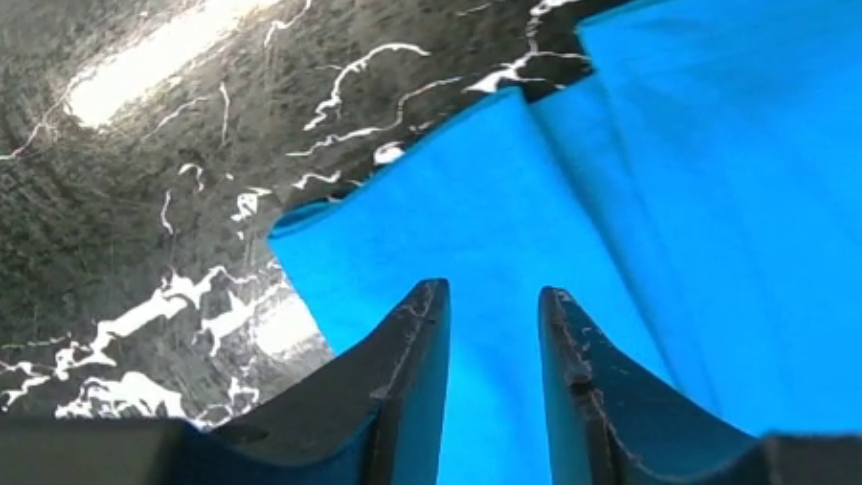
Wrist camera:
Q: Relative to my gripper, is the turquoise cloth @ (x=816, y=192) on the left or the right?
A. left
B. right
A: B
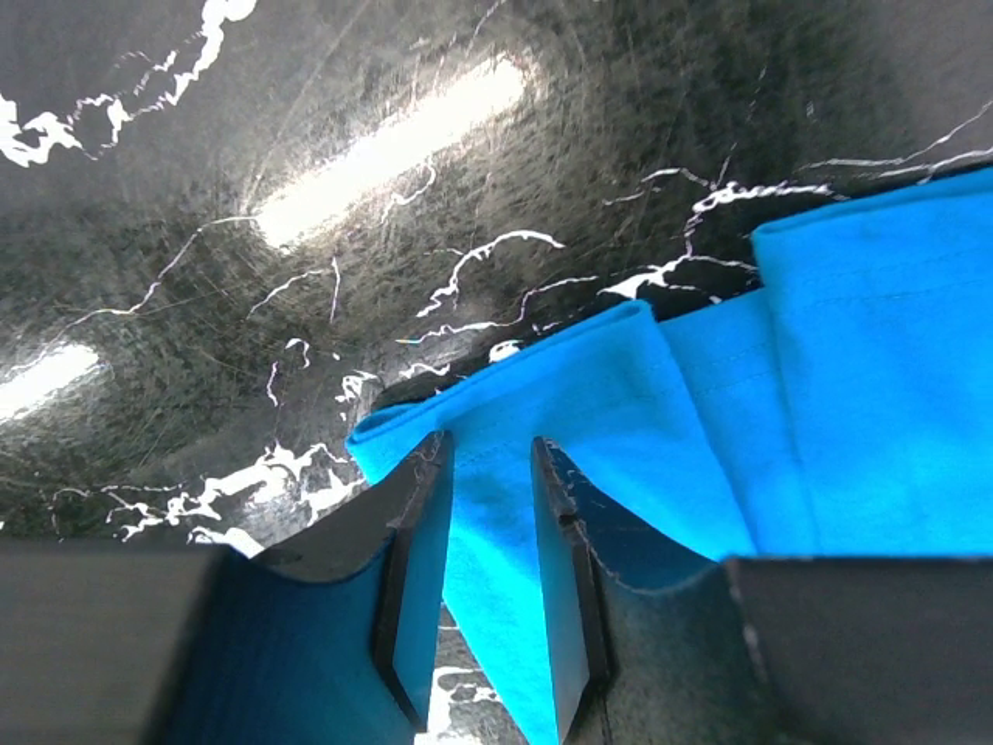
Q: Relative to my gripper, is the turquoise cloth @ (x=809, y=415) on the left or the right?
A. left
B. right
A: B
